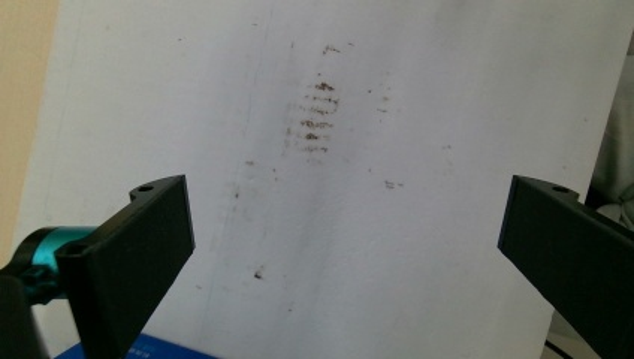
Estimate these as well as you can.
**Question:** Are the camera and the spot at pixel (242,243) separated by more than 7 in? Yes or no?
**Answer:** yes

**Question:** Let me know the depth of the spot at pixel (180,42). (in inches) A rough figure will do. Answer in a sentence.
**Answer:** The camera is separated from the spot at pixel (180,42) by 12 in.

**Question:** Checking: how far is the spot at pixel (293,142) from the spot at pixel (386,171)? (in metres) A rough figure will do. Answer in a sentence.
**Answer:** The spot at pixel (386,171) lies at a distance from the spot at pixel (293,142) of about 0.09 m.

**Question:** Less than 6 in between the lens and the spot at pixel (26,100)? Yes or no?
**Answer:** no

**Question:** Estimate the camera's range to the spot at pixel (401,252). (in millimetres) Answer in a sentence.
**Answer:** Seen from the camera, the spot at pixel (401,252) lies at a depth of 285 mm.

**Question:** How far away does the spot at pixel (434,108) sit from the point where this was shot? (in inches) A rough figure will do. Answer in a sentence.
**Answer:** The range from the camera to the spot at pixel (434,108) is 11 in.

